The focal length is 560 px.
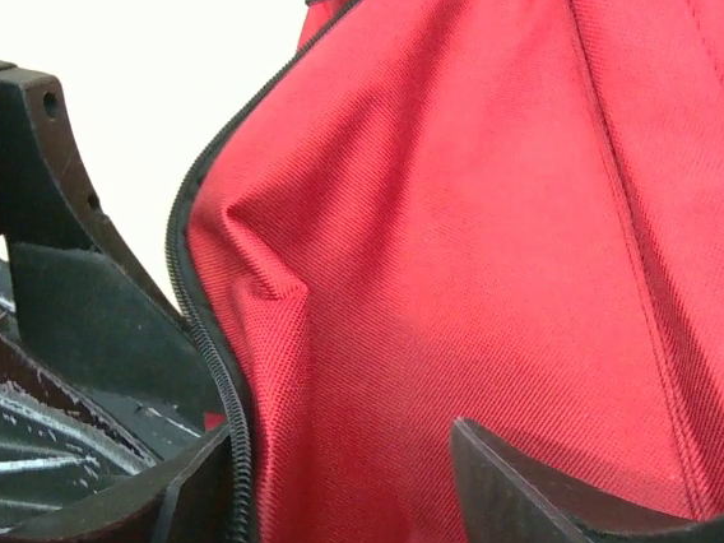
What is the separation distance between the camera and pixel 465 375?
0.168 metres

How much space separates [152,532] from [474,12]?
0.175m

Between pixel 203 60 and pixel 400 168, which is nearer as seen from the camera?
pixel 400 168

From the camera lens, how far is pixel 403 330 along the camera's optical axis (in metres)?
0.175

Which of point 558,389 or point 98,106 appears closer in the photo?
point 558,389

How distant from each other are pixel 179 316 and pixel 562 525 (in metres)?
0.138

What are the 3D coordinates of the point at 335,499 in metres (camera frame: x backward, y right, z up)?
(-0.153, -0.007, -0.064)

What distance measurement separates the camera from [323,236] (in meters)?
0.176

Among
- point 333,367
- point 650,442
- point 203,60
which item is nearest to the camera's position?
point 650,442

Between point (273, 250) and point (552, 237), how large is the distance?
84 mm

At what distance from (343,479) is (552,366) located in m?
0.069

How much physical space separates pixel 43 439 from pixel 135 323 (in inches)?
2.15

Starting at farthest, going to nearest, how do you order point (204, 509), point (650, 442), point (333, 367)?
point (333, 367) → point (650, 442) → point (204, 509)

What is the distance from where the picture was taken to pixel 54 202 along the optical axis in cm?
16.1

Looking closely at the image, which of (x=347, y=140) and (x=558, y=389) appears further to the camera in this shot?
(x=347, y=140)

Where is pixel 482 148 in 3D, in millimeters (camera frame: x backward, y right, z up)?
(-178, 38, 39)

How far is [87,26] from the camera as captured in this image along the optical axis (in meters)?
0.351

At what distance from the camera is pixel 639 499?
14.5cm

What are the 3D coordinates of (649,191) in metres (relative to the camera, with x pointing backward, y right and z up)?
(-0.152, 0.078, 0.022)

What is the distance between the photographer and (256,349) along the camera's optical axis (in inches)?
5.71

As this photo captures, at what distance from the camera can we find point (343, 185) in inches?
7.03

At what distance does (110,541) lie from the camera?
0.063 m

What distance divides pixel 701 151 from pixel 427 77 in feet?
0.276
